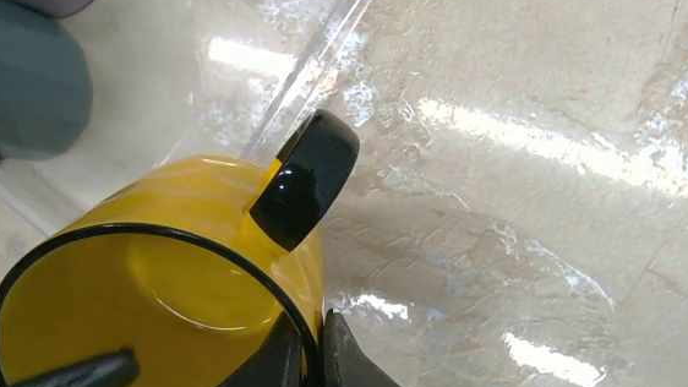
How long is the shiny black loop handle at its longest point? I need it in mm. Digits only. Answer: 33
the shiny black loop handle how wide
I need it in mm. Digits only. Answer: 15
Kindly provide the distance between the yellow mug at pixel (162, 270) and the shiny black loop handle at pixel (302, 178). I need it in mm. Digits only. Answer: 90
